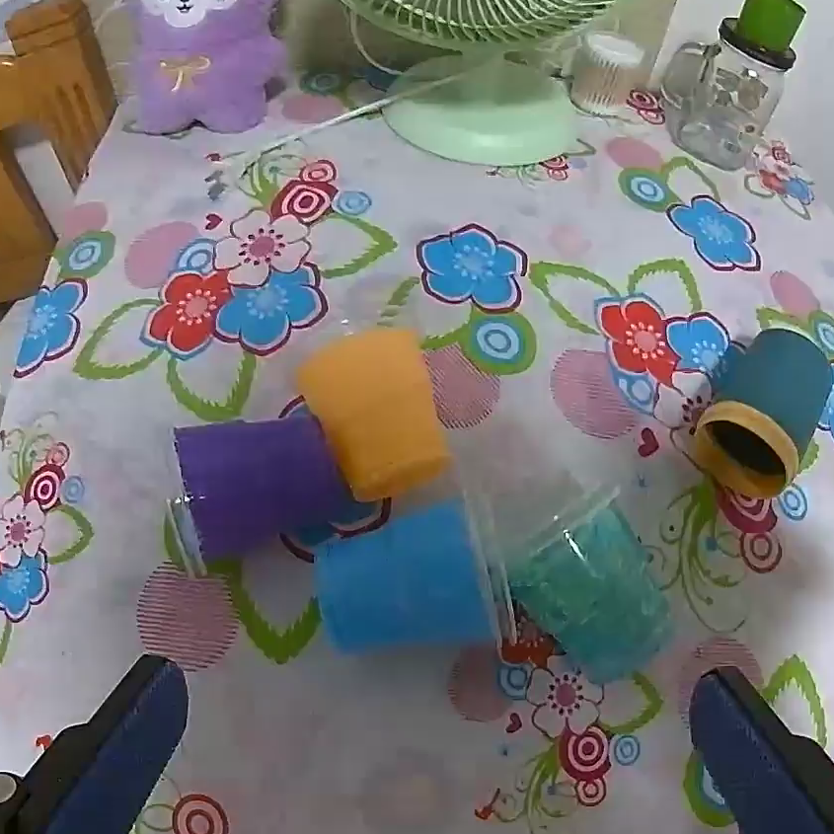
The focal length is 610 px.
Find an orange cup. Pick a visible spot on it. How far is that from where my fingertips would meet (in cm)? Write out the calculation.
Where the fingertips would meet: at (433, 643), depth ≈ 13.1 cm
Orange cup: at (365, 384), depth ≈ 28.4 cm
Ahead = object depth - fingertip depth = 28.4 - 13.1 = 15.3 cm
Right of the fingertips ≈ -3.2 cm
Down from the fingertips ≈ -8.3 cm
Distance = sqrt(ahead^2 + right^2 + down^2) = sqrt(15.3^2 + (-3.2)^2 + (-8.3)^2) = 17.7 cm
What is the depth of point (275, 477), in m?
0.27
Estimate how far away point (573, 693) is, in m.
0.29
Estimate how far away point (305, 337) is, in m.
0.36
